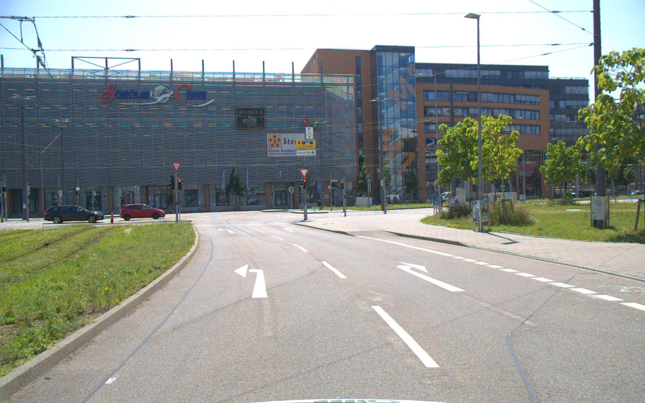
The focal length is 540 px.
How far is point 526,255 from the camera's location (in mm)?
14567

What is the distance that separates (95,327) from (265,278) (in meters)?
5.07

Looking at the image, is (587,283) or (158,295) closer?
(158,295)

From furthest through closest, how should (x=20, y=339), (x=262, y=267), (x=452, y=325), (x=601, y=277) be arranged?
(x=262, y=267), (x=601, y=277), (x=452, y=325), (x=20, y=339)

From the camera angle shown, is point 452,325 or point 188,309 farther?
point 188,309

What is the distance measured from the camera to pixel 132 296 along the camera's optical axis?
27.0 feet

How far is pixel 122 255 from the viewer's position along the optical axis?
1518 cm

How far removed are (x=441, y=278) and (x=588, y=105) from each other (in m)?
12.2

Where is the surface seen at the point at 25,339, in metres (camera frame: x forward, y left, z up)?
(5.52, 3.08, -1.37)

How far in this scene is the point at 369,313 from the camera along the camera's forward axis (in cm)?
746

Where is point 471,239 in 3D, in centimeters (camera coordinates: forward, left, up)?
(1902, -502, -139)

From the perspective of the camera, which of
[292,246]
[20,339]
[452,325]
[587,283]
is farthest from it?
[292,246]

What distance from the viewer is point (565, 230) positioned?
20.5 metres

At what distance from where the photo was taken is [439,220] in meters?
29.5

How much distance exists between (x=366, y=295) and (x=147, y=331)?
147 inches

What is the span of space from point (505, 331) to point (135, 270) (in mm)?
8138

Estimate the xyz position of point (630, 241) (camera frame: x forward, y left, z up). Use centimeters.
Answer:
(1592, -889, -121)

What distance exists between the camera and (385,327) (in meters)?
6.52

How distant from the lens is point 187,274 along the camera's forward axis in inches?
458

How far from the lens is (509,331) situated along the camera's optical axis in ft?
20.9

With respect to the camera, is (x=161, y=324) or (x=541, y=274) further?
(x=541, y=274)

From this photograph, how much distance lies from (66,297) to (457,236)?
15.6m

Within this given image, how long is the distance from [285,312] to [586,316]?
13.1 ft
